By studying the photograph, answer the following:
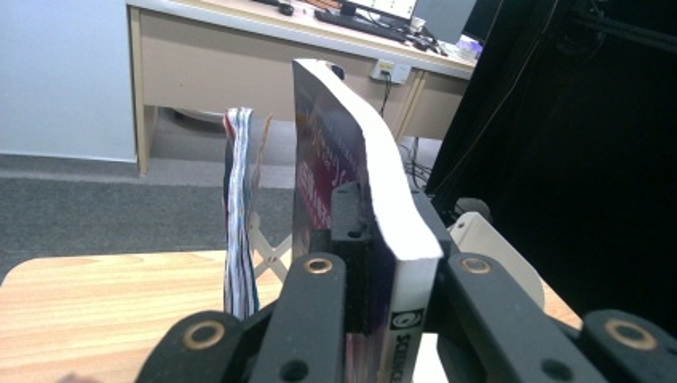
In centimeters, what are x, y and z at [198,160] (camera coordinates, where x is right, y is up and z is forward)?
(-69.7, 15.5, 171.6)

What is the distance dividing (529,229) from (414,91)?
2.705ft

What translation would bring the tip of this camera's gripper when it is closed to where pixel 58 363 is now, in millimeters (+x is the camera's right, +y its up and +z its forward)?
(-278, -156, 215)

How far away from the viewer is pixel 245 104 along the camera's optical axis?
1486 millimetres

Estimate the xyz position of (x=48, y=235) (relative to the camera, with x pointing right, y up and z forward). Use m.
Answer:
(-0.979, -0.147, 1.157)

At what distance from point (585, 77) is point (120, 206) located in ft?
6.115

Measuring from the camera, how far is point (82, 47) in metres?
1.162

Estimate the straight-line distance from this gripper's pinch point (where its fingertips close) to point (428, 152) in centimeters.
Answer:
216.8

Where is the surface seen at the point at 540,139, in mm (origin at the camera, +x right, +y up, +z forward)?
(867, 225, 1486)

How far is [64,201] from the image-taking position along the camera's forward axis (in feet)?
4.218

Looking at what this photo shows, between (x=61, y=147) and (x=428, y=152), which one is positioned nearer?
(x=61, y=147)

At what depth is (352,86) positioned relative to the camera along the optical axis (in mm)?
1578

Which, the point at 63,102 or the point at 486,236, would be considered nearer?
the point at 486,236

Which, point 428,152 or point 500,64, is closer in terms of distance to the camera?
point 500,64

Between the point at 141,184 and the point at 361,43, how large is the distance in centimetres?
111.2

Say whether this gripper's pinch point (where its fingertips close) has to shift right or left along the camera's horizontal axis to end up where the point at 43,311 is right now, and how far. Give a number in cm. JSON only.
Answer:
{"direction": "left", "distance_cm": 32.1}

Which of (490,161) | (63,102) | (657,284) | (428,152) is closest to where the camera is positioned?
(657,284)

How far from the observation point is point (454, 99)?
1.805m

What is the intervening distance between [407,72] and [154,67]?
106.4cm

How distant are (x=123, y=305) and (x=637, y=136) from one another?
150.2 cm

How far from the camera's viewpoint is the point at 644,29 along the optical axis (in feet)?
3.691

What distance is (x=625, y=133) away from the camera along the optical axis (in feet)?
3.911

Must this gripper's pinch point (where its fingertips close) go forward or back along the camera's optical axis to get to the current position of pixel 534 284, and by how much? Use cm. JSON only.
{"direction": "forward", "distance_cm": 25.5}

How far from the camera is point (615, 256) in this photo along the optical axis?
1.199 metres

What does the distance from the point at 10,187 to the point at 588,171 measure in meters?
2.161

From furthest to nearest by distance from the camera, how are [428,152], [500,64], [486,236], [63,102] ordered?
[428,152], [500,64], [63,102], [486,236]

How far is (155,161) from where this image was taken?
1615 mm
